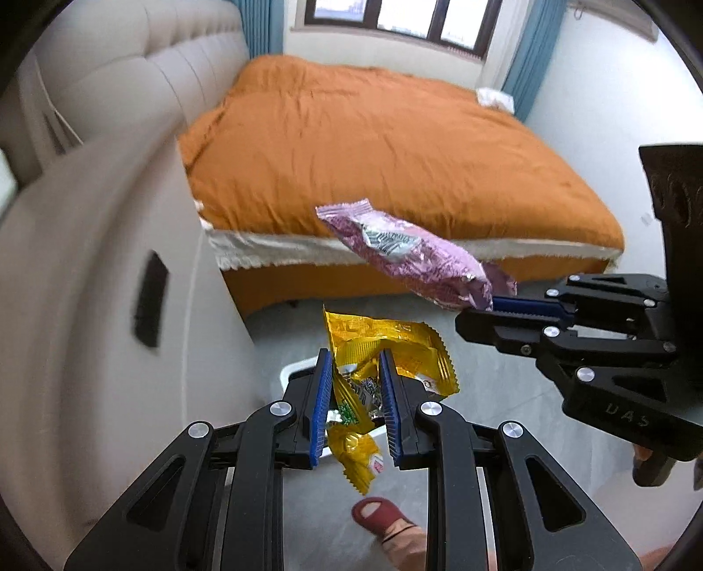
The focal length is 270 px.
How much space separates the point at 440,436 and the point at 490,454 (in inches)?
0.68

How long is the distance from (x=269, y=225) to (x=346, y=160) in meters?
0.276

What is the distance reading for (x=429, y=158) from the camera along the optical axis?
710 millimetres

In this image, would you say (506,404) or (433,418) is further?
(506,404)

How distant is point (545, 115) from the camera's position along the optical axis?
168.4cm

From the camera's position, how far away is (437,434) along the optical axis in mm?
63

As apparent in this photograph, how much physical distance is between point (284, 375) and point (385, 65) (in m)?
2.329

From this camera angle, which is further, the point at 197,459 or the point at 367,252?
the point at 367,252

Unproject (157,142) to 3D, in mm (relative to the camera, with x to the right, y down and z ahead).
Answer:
(-151, -119, 144)

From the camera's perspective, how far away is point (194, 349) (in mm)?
246

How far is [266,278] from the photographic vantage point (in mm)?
658

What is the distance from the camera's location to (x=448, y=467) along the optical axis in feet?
0.166

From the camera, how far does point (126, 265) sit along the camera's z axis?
0.417ft

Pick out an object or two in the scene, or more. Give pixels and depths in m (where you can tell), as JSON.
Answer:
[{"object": "crumpled yellow snack wrapper", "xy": [417, 346], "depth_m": 0.129}, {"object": "grey-beige cabinet", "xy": [88, 308]}, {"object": "red slipper", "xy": [382, 518], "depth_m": 0.580}, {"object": "orange cover", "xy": [373, 141], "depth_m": 0.708}]

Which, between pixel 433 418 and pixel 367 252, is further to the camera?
pixel 367 252

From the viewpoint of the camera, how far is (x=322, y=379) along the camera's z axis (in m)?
0.095

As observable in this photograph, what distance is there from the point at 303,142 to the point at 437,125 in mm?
595

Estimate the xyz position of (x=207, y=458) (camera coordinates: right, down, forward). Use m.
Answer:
(-0.037, 0.042, 0.053)
